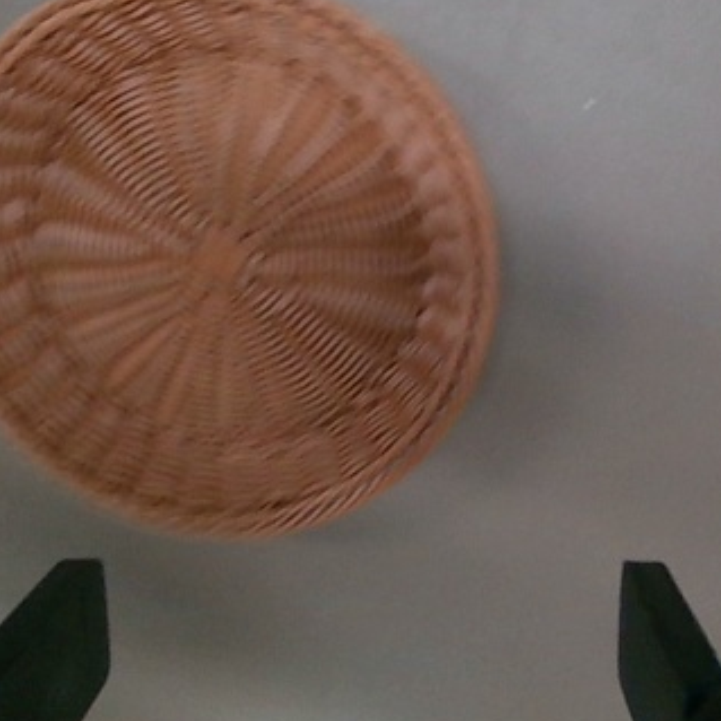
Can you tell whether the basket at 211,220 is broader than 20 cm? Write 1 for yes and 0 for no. 1
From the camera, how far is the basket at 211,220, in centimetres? about 47.3 cm
